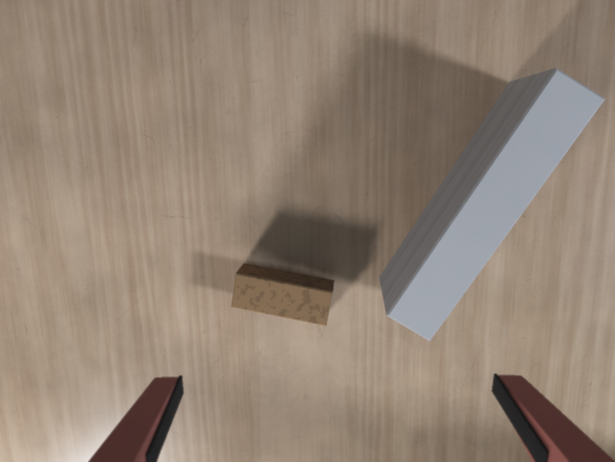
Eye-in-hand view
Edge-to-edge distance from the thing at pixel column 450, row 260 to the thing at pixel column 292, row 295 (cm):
2.7 cm
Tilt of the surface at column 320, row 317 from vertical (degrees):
90 degrees
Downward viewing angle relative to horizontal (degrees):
77 degrees
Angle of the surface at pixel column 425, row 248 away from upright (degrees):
0 degrees
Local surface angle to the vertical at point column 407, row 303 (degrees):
90 degrees
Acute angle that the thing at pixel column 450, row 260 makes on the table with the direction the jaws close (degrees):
59 degrees
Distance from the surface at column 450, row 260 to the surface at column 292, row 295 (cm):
9.4 cm
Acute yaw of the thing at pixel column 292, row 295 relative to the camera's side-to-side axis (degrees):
10 degrees
